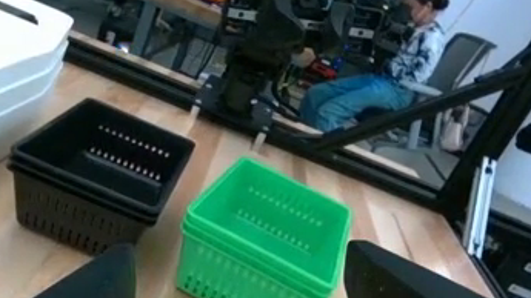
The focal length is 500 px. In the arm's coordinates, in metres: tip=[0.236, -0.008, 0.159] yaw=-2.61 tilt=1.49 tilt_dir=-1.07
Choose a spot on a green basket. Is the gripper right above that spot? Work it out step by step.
Green basket: pixel (267, 229)
Where the gripper would land: below the image
Error right in the image ≈ 0.125 m
Error up in the image ≈ 0.329 m
Image right, in the arm's axes = (cos(yaw), sin(yaw)) = (cos(-2.61), sin(-2.61)) = (-0.862, -0.507)
Image up, in the arm's axes = (-sin(yaw), cos(yaw)) = (0.507, -0.862)
Move = error right * image right + error up * image up = 0.125 * (-0.862, -0.507) + 0.329 * (0.507, -0.862) = (0.059, -0.347) m
Goal = tip + move = (0.236, -0.008) + (0.059, -0.347) = (0.295, -0.355) m
Distance to move = sqrt(0.059^2 + (-0.347)^2) = 0.352 m
Lined up (within 0.02 m)? 0.352 >= 0.02, so no
